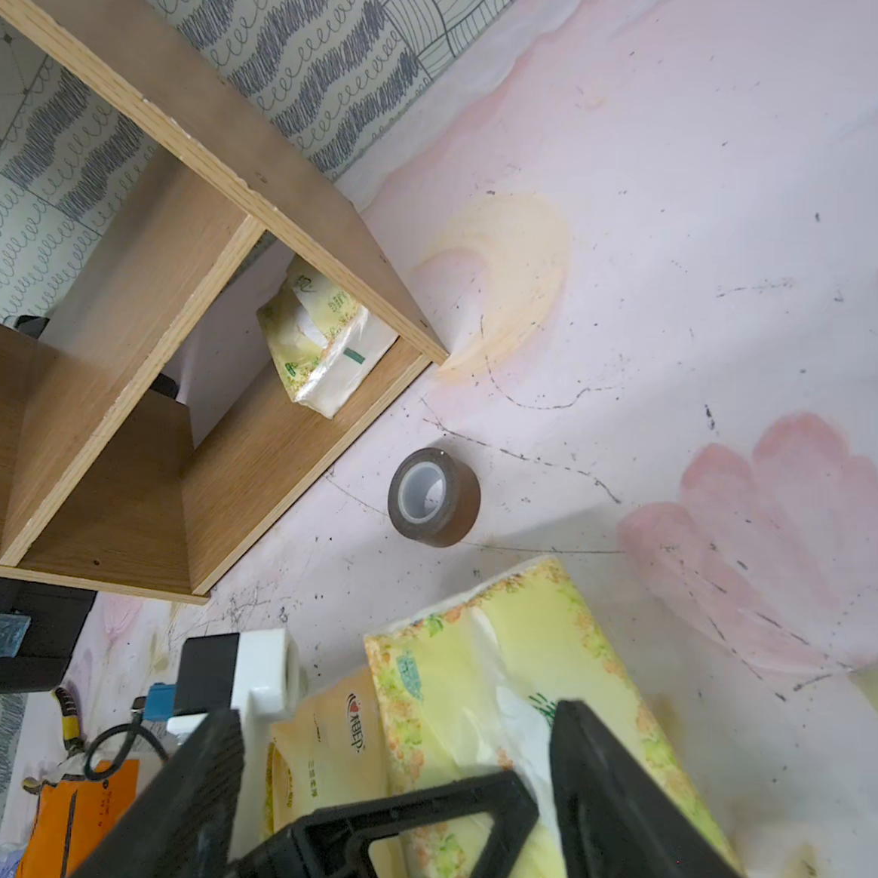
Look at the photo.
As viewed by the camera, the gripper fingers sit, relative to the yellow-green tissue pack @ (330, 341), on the right.
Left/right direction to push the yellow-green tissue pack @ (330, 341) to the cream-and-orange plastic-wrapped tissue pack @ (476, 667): right.
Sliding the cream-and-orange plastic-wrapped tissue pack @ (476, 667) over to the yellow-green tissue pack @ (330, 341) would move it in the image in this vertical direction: up.
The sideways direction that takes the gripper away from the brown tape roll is left.
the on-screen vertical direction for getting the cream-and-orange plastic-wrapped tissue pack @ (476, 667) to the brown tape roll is up
